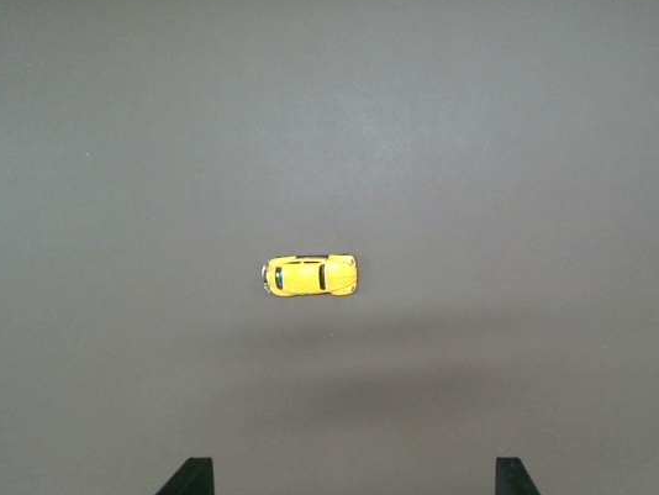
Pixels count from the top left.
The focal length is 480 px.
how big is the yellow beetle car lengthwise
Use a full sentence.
Judging from the image, the yellow beetle car is about 4.4 inches long.
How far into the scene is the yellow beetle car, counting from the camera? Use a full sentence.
The estimated depth of the yellow beetle car from the camera is 21.2 inches.
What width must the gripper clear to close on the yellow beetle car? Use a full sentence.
Side to side, the width of the yellow beetle car is about 1.7 inches.
